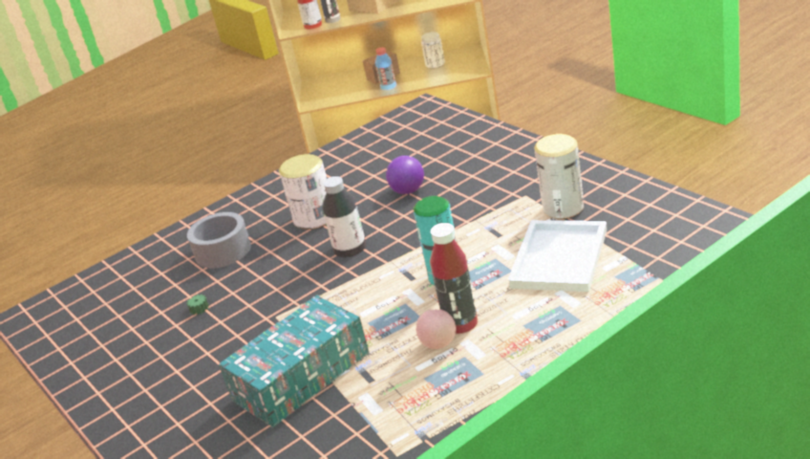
more remote of the can at column 305, row 190 and the bottle at column 453, row 279: The can.
depth difference (the gear at column 198, row 304 farther than the surface at column 270, row 362): 0.24 m.
the surface at column 348, row 197 distance from viewpoint: 1.62 m.
closest to lens, the box at column 294, row 360 or the surface at column 589, row 32: The box at column 294, row 360.
